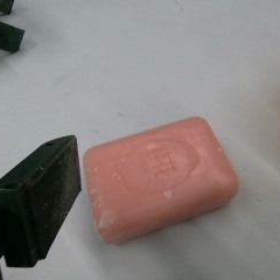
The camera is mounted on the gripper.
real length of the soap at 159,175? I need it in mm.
74 mm
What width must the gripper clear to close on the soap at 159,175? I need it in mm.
52 mm
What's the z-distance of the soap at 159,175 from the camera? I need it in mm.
132 mm
